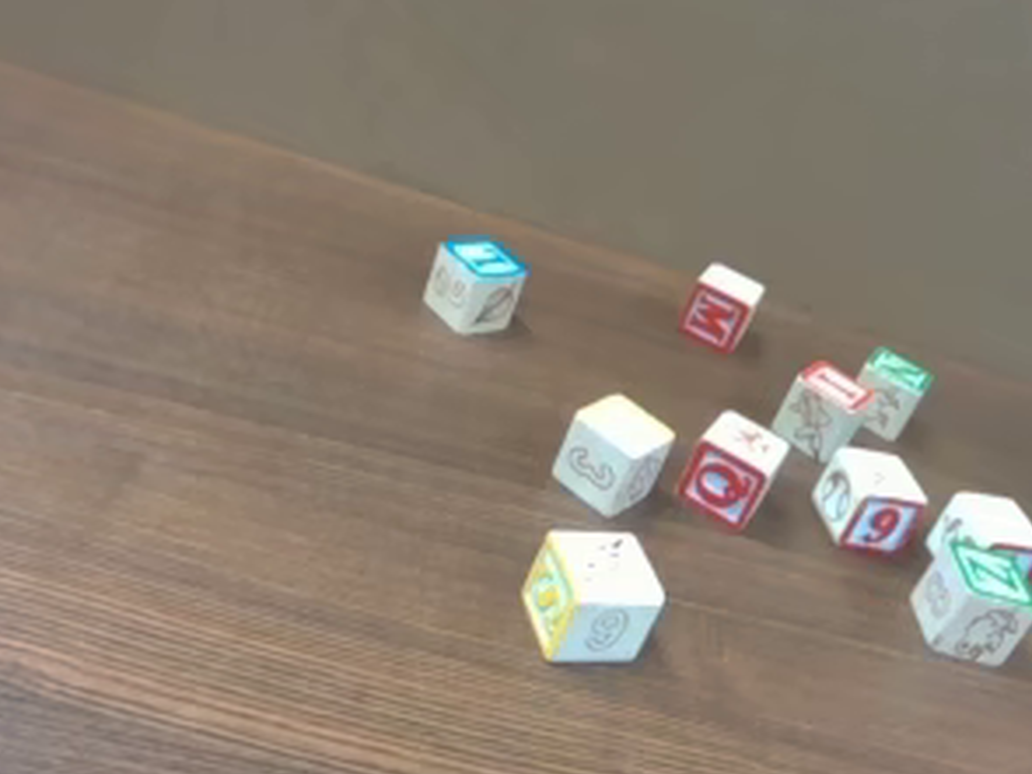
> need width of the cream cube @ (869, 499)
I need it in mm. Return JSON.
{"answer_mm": 38}
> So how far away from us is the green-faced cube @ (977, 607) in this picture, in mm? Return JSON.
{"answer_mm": 406}
